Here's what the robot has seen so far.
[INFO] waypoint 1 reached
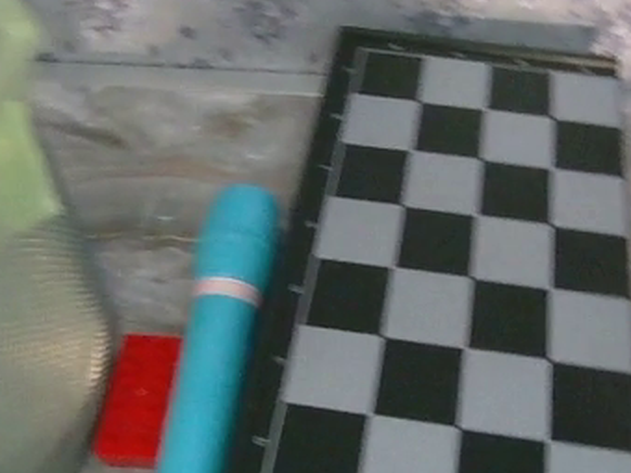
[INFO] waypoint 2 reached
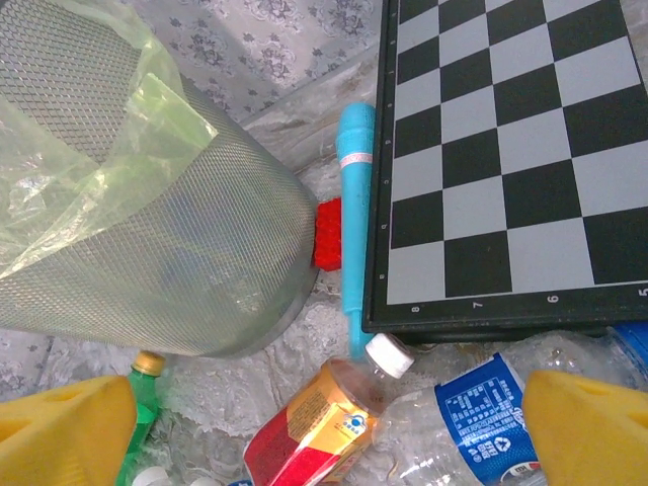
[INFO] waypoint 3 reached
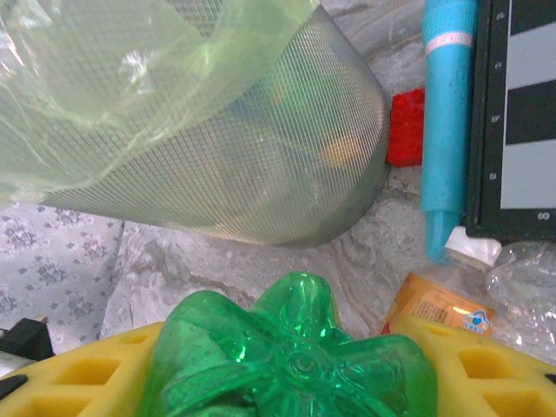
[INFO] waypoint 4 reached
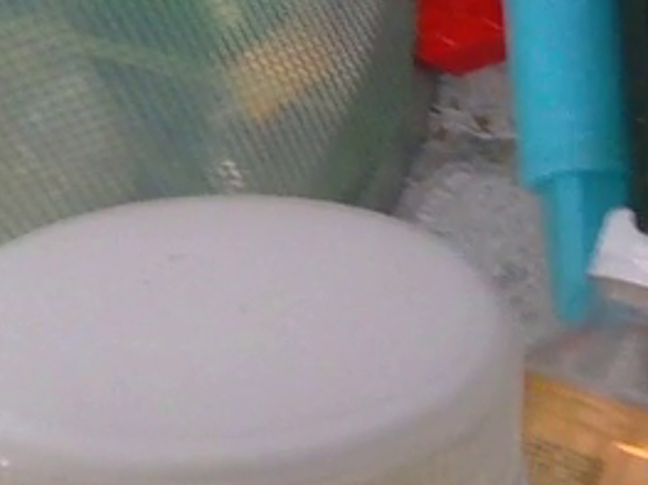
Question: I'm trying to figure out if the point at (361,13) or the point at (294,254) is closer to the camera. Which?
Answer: The point at (294,254).

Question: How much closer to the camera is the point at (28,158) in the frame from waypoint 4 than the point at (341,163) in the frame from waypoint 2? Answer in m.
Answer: 0.143 m.

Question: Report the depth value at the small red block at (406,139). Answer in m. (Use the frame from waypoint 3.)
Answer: 0.285 m.

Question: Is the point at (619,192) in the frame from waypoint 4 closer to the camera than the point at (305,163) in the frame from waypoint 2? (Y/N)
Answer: Y.

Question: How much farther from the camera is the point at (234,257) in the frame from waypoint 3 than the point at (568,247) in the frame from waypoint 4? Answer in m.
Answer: 0.184 m.

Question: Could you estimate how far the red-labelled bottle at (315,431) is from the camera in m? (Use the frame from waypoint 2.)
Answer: 0.246 m.

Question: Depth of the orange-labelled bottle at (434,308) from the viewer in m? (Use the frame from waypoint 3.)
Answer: 0.200 m.

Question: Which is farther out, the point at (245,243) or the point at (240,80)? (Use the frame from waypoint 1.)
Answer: The point at (240,80).

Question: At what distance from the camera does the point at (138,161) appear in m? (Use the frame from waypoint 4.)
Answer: 0.239 m.

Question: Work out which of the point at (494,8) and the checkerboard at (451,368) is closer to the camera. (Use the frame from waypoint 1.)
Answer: The checkerboard at (451,368).

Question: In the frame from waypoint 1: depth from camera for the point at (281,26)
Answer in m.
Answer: 0.504 m.

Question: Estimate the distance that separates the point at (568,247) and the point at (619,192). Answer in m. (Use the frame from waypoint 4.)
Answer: 0.018 m.

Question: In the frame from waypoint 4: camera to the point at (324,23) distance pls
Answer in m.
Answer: 0.269 m.

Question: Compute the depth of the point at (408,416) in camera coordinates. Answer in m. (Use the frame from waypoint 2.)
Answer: 0.222 m.

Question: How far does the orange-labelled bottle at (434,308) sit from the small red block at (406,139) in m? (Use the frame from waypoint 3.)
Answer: 0.146 m.

